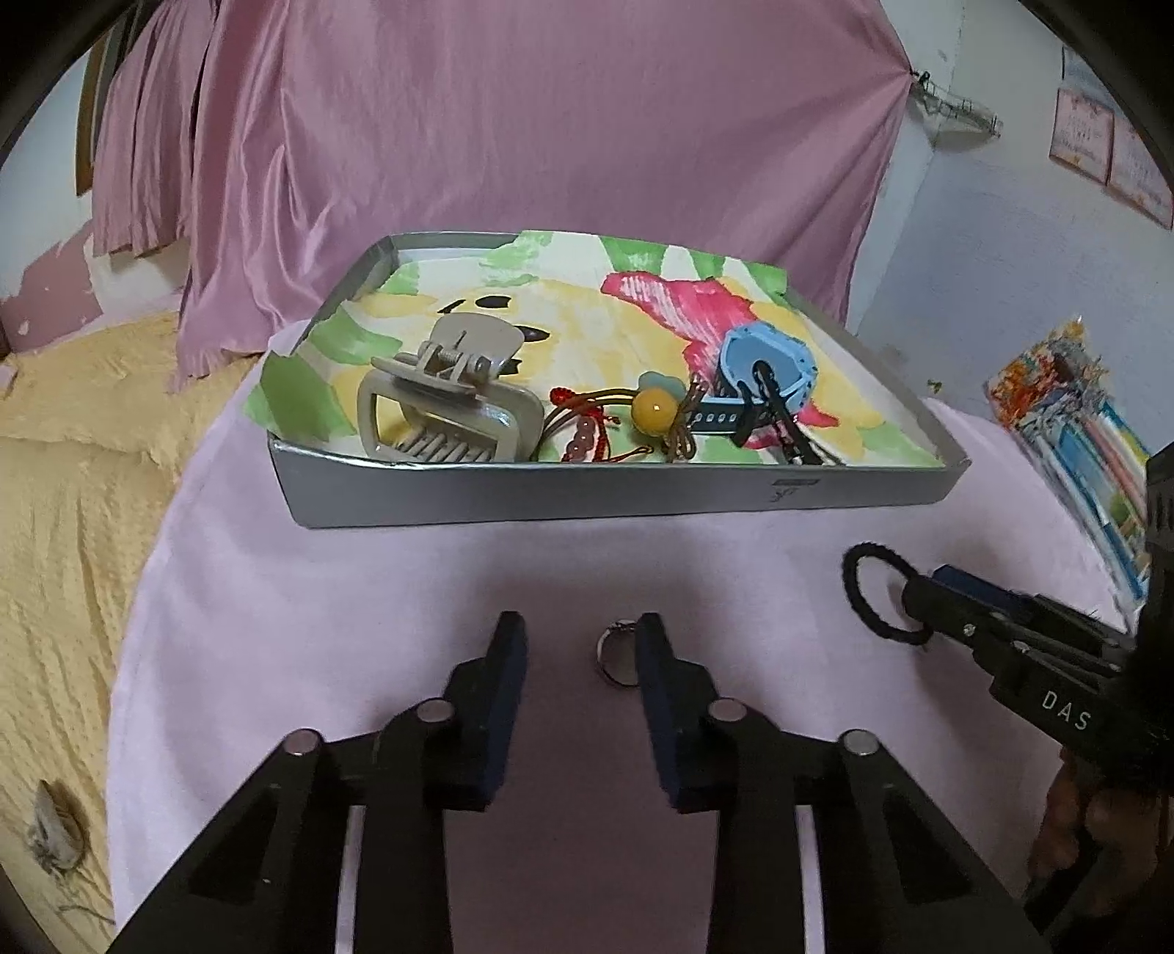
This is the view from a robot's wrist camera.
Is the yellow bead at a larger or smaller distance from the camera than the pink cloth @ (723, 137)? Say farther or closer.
Closer
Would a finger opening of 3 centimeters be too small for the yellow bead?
No
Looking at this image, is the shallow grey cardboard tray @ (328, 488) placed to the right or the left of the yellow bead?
Left
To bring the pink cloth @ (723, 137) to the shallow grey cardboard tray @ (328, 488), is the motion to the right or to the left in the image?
Left
